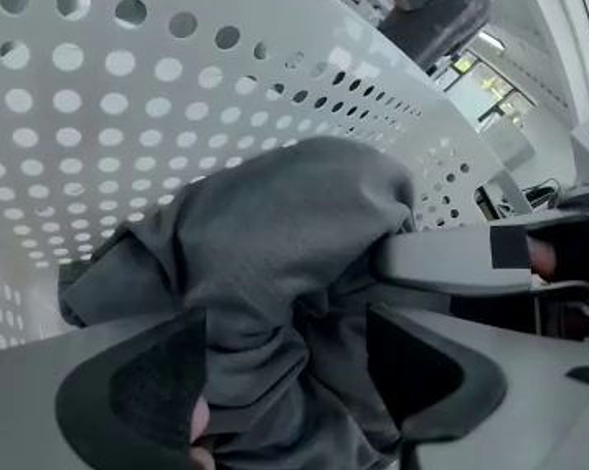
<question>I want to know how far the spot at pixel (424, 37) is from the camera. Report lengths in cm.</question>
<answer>80.0 cm.</answer>
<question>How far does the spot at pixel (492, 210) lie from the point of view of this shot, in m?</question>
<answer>1.492 m.</answer>
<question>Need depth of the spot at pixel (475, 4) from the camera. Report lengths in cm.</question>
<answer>64.2 cm.</answer>
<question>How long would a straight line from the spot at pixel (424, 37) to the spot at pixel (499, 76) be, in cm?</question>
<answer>598.3 cm.</answer>
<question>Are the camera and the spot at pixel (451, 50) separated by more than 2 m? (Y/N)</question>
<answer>N.</answer>
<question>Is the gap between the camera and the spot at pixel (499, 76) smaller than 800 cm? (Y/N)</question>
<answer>Y.</answer>
